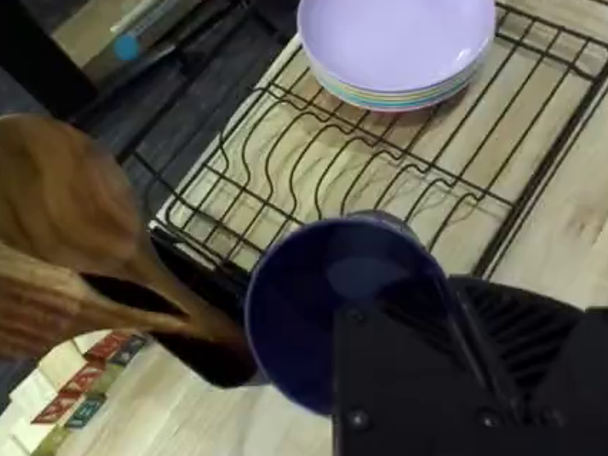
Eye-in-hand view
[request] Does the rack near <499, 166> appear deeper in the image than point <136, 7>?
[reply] No
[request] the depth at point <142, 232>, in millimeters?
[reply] About 305 mm
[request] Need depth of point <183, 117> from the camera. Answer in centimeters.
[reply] About 162.8 cm
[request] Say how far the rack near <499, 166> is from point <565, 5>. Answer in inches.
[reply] About 8.0 in
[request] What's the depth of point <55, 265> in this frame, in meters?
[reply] About 0.285 m
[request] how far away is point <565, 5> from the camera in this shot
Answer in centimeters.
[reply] About 52.7 cm
